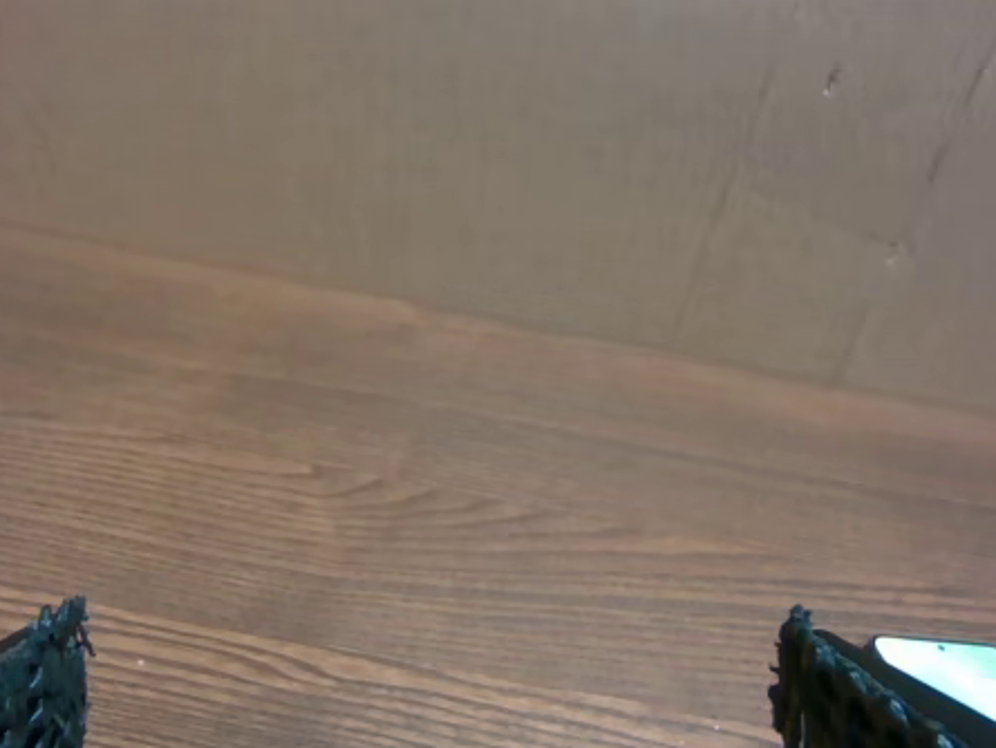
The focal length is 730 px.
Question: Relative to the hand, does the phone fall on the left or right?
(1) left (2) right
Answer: 2

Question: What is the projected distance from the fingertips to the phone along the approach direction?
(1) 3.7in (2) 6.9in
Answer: 2

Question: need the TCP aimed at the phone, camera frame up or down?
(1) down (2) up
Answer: 1

